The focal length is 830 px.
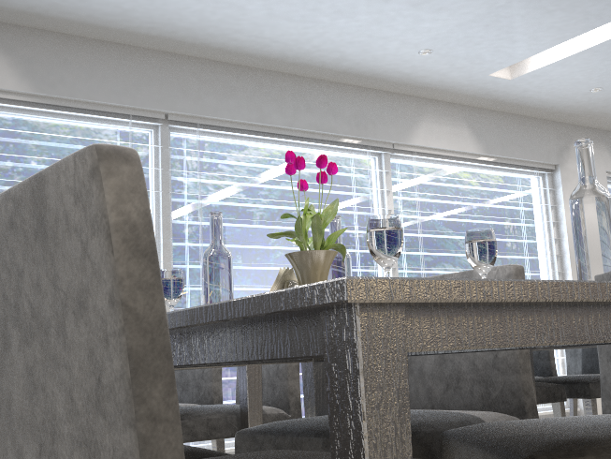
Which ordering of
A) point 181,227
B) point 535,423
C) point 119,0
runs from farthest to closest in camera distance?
1. point 181,227
2. point 119,0
3. point 535,423

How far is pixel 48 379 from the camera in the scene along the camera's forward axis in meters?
0.77

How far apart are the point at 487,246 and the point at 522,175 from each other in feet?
19.1

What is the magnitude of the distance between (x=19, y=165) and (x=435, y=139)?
9.94 ft

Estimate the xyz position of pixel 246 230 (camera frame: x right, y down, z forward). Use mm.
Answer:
(-381, 8, 5366)

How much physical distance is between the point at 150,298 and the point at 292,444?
1.00 m

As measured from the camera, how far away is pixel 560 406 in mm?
3117

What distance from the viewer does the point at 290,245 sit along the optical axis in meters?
5.53

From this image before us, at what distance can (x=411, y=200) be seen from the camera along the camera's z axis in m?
6.19

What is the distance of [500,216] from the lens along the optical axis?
6.69m

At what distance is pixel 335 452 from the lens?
679 millimetres

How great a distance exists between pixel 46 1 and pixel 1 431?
3853mm

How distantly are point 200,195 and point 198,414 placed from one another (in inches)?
119

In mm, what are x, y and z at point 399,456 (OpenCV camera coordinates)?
(74, 180, 661)

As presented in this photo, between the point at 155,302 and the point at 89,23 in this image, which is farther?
the point at 89,23

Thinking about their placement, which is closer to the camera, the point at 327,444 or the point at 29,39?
the point at 327,444

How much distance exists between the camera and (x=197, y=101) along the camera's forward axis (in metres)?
5.13

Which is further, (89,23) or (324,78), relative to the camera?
(324,78)

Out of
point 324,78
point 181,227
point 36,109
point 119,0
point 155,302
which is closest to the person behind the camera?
point 155,302

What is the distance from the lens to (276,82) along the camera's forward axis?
5.48 meters

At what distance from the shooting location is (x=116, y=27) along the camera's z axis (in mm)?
4679

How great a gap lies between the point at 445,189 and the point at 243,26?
7.74 ft

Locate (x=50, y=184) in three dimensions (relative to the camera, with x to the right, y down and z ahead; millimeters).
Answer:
(-227, -41, 743)
